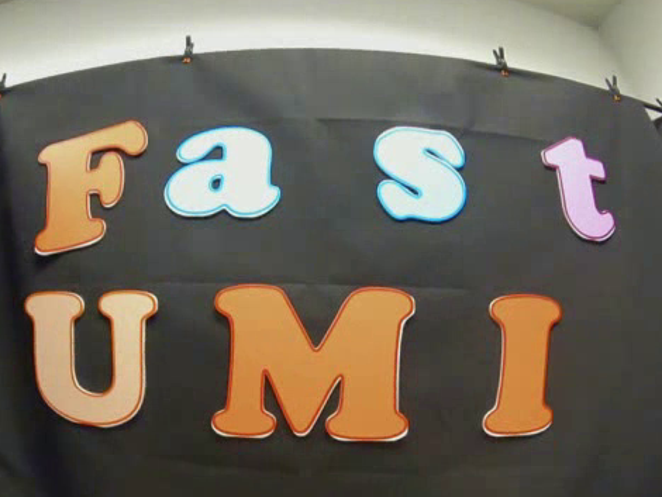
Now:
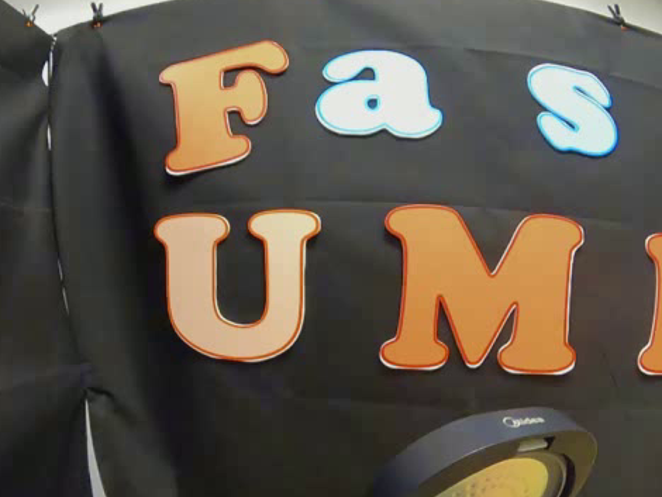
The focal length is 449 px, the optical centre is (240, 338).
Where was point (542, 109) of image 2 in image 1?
[385, 177]
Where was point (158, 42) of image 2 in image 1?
[43, 119]
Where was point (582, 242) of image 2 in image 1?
[413, 313]
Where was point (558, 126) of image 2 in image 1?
[399, 193]
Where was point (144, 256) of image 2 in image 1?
[19, 326]
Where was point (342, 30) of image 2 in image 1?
[203, 106]
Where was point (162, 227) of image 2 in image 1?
[30, 303]
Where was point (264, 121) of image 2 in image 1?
[118, 204]
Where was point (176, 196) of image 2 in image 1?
[44, 273]
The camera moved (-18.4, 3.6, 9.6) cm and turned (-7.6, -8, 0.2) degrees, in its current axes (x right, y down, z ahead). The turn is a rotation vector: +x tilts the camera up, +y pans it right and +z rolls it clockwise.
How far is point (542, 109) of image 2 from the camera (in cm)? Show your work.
Same point in image 1: (385, 177)
Lens distortion: too large to triangulate
Depth by eye ≈ 61.6 cm
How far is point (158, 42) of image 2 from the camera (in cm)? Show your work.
Same point in image 1: (43, 119)
Lens distortion: too large to triangulate
Depth by eye ≈ 83.1 cm
